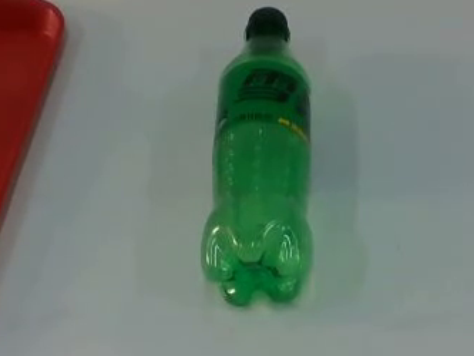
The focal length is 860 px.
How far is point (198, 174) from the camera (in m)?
0.567
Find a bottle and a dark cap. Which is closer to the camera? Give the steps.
Bottle: pixel (255, 234), depth ≈ 45.9 cm
Dark cap: pixel (265, 23), depth ≈ 59.4 cm
Compare the depths: 45.9 < 59.4
Closer: bottle
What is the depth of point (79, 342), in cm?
48.5
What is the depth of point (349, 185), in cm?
54.8
